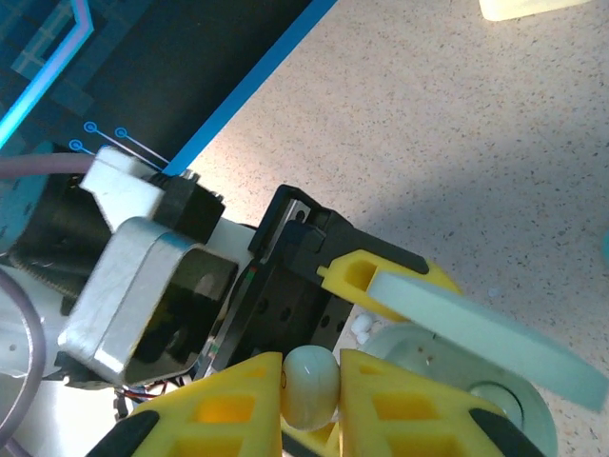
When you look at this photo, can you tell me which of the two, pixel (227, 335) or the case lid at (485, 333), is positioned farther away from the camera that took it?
pixel (227, 335)

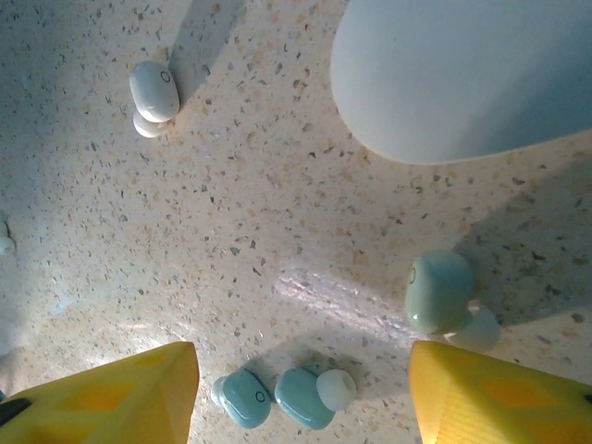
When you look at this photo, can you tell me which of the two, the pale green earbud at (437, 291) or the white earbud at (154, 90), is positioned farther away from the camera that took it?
the white earbud

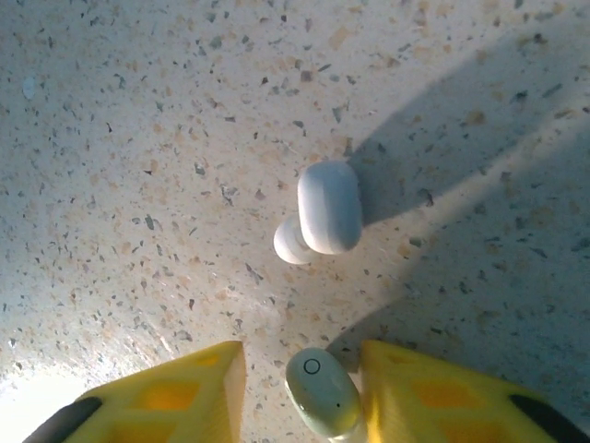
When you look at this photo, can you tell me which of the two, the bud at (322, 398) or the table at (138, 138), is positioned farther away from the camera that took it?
the table

